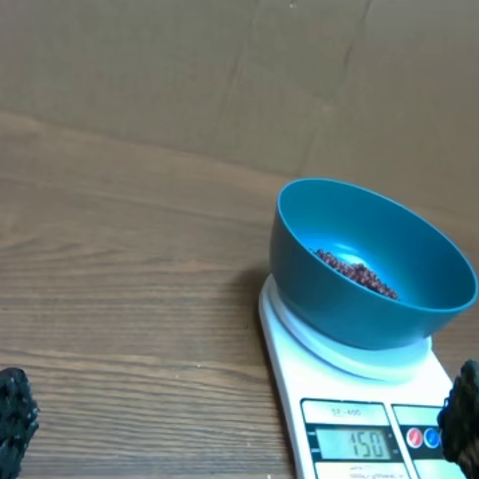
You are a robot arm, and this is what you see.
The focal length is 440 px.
Robot, how far are your fingertips from the display at (346, 444), in centimeters?
Answer: ~21.7 centimetres
right shift needed to reach the blue bowl at (337, 219)? Yes or no?
Answer: yes
In tool terms, how much left/right and up/down until the tool tip points at the white scale at (361, 397), in centimeters?
Answer: right: 8.1 centimetres / down: 16.5 centimetres
What is the depth gap between the gripper fingertips and the blue bowl at (337, 219), along the approach direction only, in centimeters?
Answer: ~31.4 centimetres
The white scale at (361, 397): still ahead of the fingertips after they advance 30 centimetres in the direction they face? Yes or no?
Answer: no
